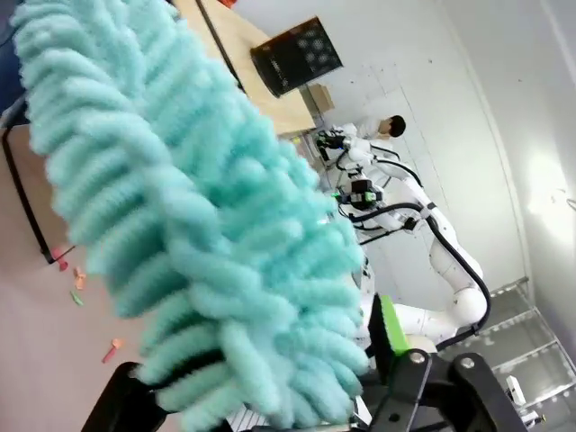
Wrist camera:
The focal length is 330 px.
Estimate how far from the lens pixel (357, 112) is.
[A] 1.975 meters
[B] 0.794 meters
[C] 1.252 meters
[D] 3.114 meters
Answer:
D
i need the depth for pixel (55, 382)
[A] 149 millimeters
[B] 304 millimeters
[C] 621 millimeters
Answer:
B
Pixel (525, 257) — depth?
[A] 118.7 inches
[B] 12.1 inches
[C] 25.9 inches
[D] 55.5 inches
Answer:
A
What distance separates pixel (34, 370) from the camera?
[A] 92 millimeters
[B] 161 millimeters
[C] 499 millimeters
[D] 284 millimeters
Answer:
D
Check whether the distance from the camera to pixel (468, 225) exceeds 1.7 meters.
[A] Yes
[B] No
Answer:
A
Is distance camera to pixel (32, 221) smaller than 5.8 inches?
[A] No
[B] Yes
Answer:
A
